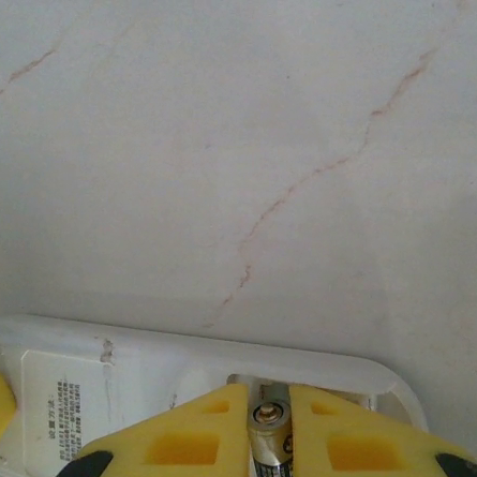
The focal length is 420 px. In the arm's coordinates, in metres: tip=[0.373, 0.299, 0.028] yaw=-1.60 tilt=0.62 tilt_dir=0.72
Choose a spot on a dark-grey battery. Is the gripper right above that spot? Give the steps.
Dark-grey battery: at (271, 456)
Where the gripper would land: (273, 407)
Gap right in the picture ≈ 0.003 m
Gap up in the picture ≈ -0.007 m
Picture right, in the arm's axes = (cos(yaw), sin(yaw)) = (cos(-1.60), sin(-1.60)) = (-0.029, -1.000)
Picture up, in the arm's axes = (-sin(yaw), cos(yaw)) = (1.000, -0.029)
Move = gap right * picture right + gap up * picture up = 0.003 * (-0.029, -1.000) + (-0.007) * (1.000, -0.029) = (-0.007, -0.003) m
Target = tip + move = (0.373, 0.299) + (-0.007, -0.003) = (0.366, 0.296) m
Length of the move = sqrt((-0.007)^2 + (-0.003)^2) = 0.008 m
Lined up (within 0.02 m)? 0.008 < 0.02, so yes
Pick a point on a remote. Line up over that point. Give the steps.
Remote: at (140, 370)
Where the gripper would land: (273, 407)
Gap right in the picture ≈ -0.037 m
Gap up in the picture ≈ 0.004 m
Picture right, in the arm's axes = (cos(yaw), sin(yaw)) = (cos(-1.60), sin(-1.60)) = (-0.029, -1.000)
Picture up, in the arm's axes = (-sin(yaw), cos(yaw)) = (1.000, -0.029)
Move = gap right * picture right + gap up * picture up = -0.037 * (-0.029, -1.000) + 0.004 * (1.000, -0.029) = (0.005, 0.037) m
Target = tip + move = (0.373, 0.299) + (0.005, 0.037) = (0.378, 0.336) m
Length of the move = sqrt(0.005^2 + 0.037^2) = 0.037 m
Lined up before moving (within 0.02 m)? 0.037 >= 0.02, so no
